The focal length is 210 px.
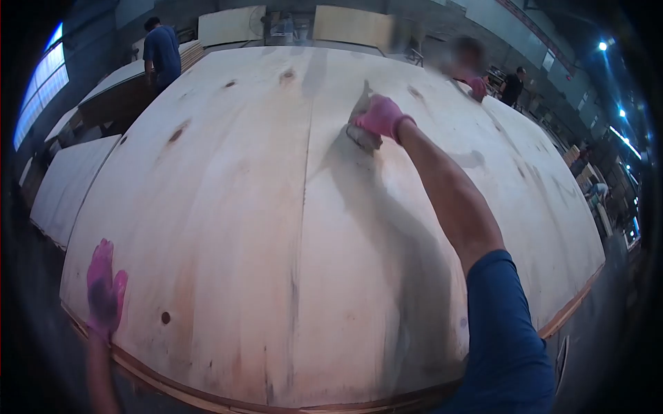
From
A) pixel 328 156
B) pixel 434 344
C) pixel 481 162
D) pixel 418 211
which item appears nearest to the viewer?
pixel 434 344

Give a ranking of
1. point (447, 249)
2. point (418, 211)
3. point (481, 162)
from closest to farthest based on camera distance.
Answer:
point (447, 249), point (418, 211), point (481, 162)

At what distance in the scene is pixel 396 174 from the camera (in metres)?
0.40

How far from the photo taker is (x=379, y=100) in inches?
14.07

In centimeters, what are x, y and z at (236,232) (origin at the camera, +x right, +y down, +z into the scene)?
(-14.7, 4.8, 29.7)

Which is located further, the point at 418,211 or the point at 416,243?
the point at 418,211

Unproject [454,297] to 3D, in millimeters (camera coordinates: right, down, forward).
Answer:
(197, 155, 274)

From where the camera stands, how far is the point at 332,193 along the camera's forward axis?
362 mm

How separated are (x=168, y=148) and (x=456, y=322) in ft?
2.22

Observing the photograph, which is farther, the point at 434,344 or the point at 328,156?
the point at 328,156

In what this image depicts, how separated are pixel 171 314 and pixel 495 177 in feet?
2.53

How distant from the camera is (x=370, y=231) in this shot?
0.33m

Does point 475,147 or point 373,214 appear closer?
point 373,214

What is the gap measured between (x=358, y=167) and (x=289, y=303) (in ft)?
0.90

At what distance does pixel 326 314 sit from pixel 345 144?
32.8cm

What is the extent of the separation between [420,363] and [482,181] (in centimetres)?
44.8

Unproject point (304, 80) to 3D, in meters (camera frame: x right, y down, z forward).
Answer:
(-0.090, -0.391, 0.607)

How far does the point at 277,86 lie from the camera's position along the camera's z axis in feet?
1.86

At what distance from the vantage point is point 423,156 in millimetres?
297

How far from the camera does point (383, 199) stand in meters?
0.37

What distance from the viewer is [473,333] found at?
0.17 m

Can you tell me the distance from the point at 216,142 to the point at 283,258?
0.30m

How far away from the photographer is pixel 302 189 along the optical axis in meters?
0.36
